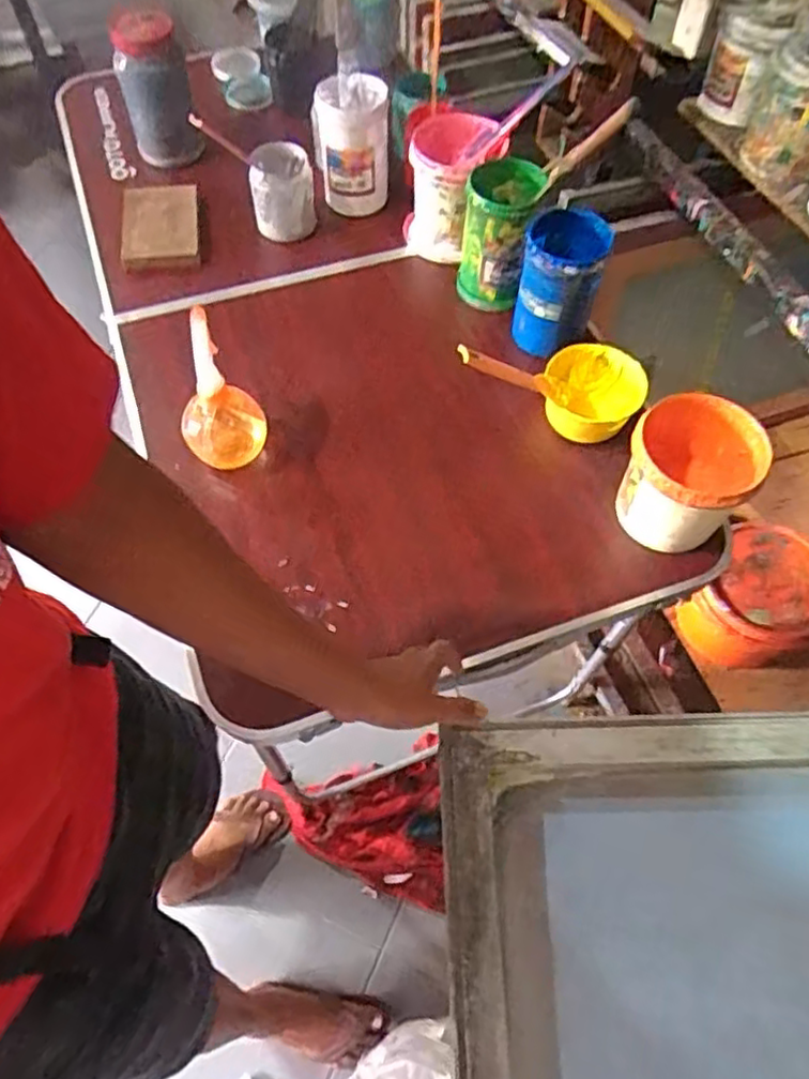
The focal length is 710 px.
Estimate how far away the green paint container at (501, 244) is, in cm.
90.6
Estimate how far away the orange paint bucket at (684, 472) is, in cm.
74.8
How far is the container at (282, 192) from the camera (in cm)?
99.3
